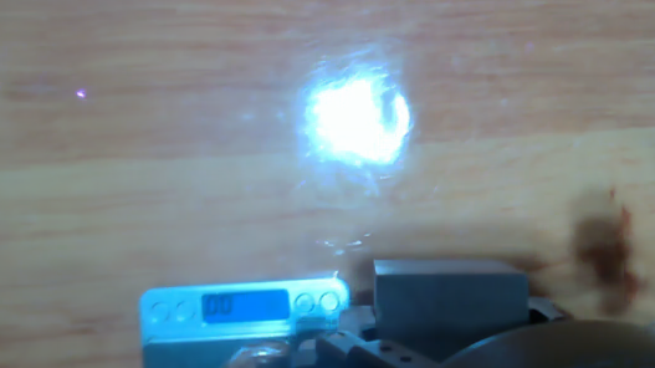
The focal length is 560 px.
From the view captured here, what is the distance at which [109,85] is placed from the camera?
299 millimetres

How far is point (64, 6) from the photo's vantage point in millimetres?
301

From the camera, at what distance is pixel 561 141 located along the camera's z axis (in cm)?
28.9

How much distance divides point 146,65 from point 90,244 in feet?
0.321

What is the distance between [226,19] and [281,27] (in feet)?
0.095

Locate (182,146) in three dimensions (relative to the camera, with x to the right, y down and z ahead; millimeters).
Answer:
(-76, -20, 297)

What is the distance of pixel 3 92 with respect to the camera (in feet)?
0.988

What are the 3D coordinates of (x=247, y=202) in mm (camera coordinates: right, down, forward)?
(-42, 9, 296)

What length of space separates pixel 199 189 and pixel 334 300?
0.091 m

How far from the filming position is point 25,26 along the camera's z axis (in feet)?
0.988

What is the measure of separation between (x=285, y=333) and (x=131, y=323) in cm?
8.2

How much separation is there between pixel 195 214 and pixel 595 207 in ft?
0.682

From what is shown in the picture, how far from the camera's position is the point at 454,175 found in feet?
0.955

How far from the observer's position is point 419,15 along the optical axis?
0.961 ft

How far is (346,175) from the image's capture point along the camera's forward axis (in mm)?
294

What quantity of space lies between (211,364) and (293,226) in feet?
0.260

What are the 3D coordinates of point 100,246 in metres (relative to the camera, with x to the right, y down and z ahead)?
(-0.119, 0.033, 0.298)

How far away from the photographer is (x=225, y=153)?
296 mm
